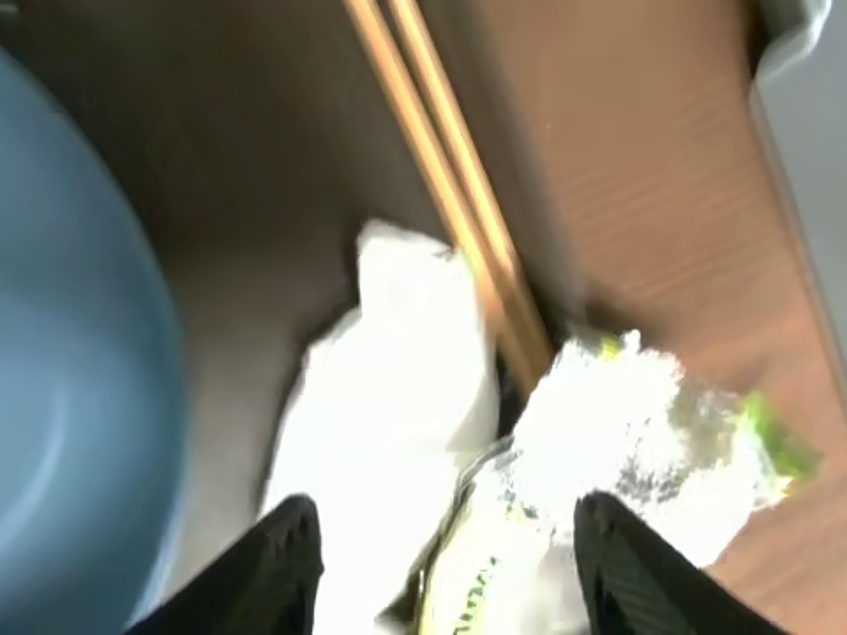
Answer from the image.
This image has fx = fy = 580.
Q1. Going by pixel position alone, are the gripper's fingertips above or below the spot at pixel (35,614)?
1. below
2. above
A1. 2. above

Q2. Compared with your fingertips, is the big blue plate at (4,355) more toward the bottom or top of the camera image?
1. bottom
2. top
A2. 2. top

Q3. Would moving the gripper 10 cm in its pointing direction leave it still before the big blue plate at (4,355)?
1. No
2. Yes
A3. 1. No

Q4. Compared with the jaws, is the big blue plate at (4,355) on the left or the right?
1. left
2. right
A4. 1. left

